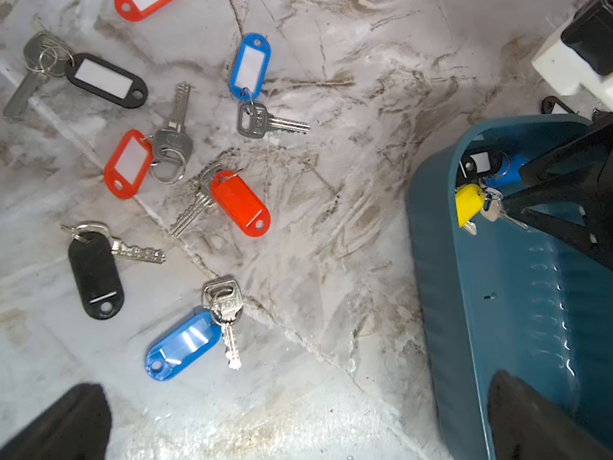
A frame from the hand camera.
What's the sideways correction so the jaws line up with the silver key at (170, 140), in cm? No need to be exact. 8 cm left
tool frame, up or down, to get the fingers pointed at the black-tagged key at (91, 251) Down
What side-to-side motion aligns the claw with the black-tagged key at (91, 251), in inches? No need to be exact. 5 in left
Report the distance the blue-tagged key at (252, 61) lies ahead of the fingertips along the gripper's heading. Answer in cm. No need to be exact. 22 cm
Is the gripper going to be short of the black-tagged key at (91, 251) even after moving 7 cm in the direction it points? Yep
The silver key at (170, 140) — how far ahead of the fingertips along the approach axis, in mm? 173 mm
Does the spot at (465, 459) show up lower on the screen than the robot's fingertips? Yep
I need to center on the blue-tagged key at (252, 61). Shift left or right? Left
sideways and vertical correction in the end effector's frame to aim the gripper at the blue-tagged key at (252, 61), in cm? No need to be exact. 3 cm left; 3 cm up
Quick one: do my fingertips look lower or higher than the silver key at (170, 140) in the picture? Lower
